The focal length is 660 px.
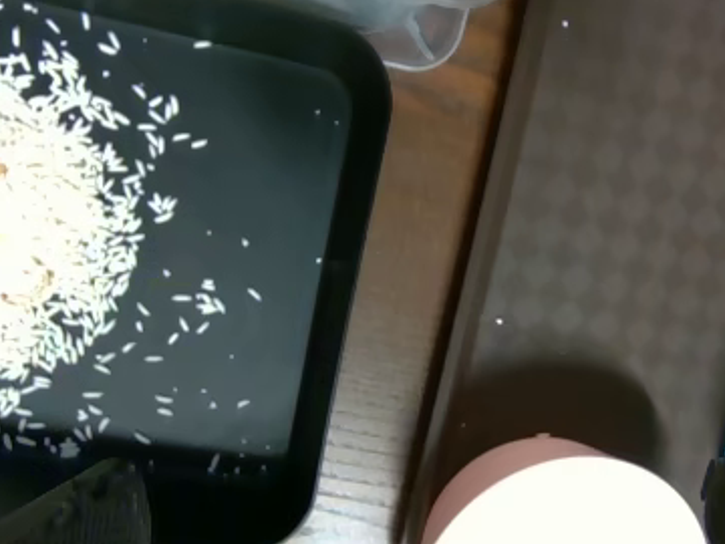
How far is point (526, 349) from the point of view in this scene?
276mm

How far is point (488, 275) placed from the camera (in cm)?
26.9

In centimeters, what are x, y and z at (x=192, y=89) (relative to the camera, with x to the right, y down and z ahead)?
(-6.3, -6.8, 24.8)

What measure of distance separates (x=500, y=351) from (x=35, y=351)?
0.598 feet

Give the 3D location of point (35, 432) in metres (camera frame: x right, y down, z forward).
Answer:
(-0.124, 0.061, 0.262)

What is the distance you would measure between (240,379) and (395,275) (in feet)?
0.245

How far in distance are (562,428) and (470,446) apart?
0.043 metres

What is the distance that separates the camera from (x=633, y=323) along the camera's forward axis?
0.915 feet

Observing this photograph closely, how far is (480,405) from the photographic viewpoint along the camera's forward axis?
0.278 meters

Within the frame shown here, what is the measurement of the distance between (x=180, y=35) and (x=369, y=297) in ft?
0.399

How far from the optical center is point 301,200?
0.258m

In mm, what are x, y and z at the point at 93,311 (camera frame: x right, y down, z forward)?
(-101, 15, 257)

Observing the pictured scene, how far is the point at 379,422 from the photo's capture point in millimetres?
277

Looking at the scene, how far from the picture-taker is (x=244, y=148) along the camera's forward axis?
253mm

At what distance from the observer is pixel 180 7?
23.7cm

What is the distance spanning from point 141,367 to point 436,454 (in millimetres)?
124

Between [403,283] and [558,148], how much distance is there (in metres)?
0.085

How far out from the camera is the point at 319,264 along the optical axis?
263 millimetres

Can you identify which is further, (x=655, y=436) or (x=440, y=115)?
(x=655, y=436)

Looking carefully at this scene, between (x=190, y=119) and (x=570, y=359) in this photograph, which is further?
(x=570, y=359)

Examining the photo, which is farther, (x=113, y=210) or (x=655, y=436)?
(x=655, y=436)
